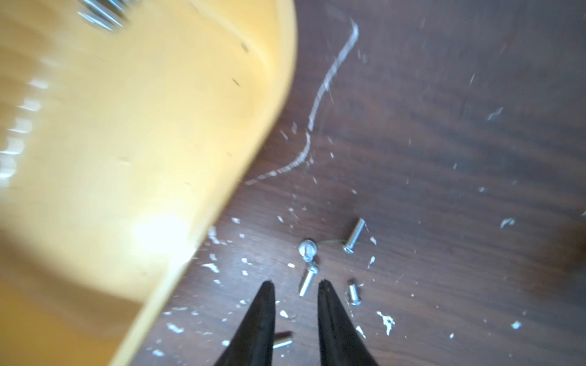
Question: Test item: indicate whether the shallow yellow plastic storage box @ (139,112) is located left or right of the gripper.
Answer: left

Question: How far forward, along the gripper's axis, is the screw @ (351,242) from the tips of the jaws, in cm? Digits only.
Answer: 4.6

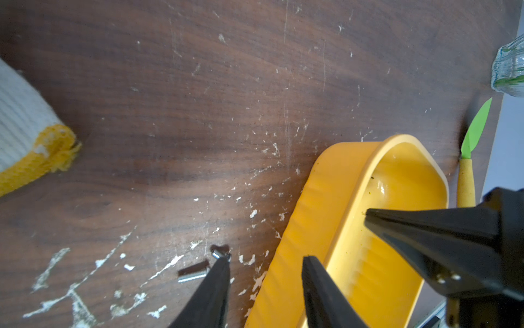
Question: Test item: indicate whether the yellow handle @ (466,201) is located left or right of the gripper.
Answer: right

Question: How far forward, along the gripper's axis, is the yellow handle @ (466,201) from the tips of the jaws, in cm? Digits only.
Answer: 21.0

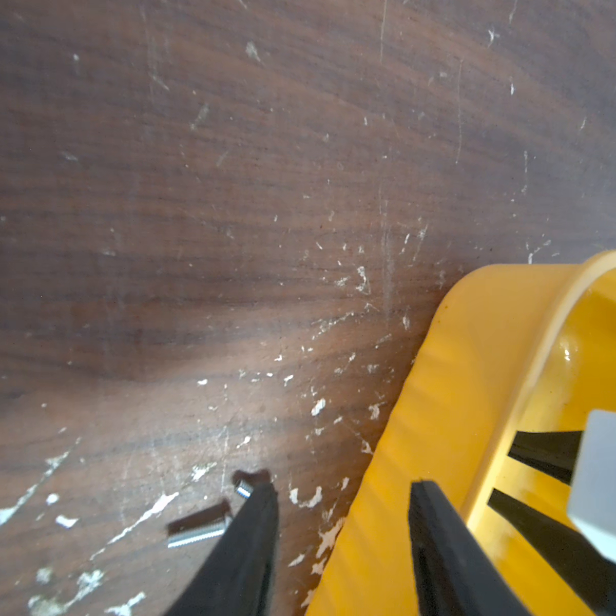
Question: Test item: indicate whether the screw @ (187,533) is located left or right of the gripper.
Answer: left

Question: How far forward, along the gripper's axis, is the screw @ (187,533) from the tips of the jaws, in cm? Digits only.
Answer: 1.9

